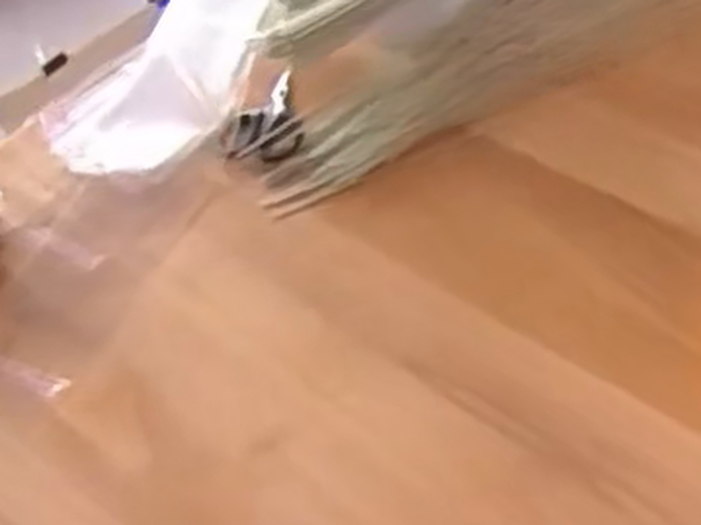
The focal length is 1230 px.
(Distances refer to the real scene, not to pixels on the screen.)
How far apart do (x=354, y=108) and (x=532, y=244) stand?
0.18m

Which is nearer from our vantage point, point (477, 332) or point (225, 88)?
point (477, 332)

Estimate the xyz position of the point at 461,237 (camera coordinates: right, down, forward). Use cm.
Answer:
(7.9, -1.9, 87.9)

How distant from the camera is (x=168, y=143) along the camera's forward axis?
36.98 inches

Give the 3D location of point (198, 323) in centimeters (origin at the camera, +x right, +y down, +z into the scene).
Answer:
(-10.3, 4.1, 83.4)

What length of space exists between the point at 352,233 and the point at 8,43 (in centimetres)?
126.7

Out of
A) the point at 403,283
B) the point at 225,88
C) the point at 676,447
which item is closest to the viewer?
the point at 676,447

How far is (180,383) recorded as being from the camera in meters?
0.80

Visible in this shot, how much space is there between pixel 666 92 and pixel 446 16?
0.596 feet

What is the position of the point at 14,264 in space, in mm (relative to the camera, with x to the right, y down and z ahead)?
(-238, 1, 868)

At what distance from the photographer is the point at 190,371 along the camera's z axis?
2.647ft

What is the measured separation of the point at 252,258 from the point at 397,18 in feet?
0.76

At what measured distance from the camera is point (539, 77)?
0.95 meters

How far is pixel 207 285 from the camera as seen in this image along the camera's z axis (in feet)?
2.81

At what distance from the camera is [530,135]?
926mm

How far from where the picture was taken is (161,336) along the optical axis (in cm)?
82.7

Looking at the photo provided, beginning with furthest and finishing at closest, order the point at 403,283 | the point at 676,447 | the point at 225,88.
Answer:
the point at 225,88 > the point at 403,283 > the point at 676,447

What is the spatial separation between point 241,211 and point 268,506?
0.24m

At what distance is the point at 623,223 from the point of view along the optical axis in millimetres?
883

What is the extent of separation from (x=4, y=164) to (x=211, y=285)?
9.10 inches

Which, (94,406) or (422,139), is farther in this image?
(422,139)

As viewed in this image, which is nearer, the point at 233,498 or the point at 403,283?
the point at 233,498

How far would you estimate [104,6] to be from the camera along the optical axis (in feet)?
6.42
